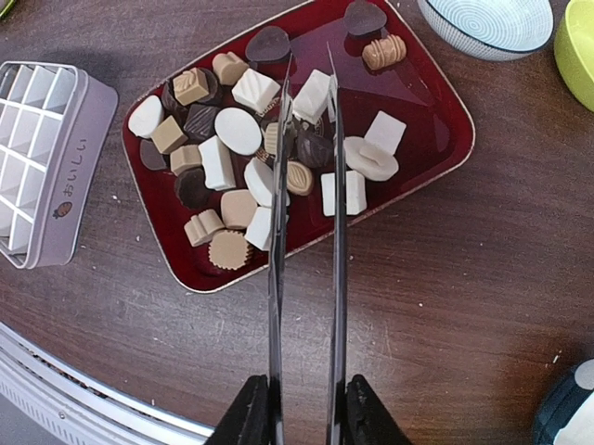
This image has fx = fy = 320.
Input: Would shoving the red tray at (x=413, y=92) rightward bring it closer to the middle of the picture?
Output: no
Input: To get the red tray at (x=413, y=92) more centred, should the arm rotate the camera a bit right?
Output: yes
Input: Compared with panning right, does panning the camera left carry more or less chance of the white divided box at (x=46, y=134) blocking the middle of the view?
Output: more
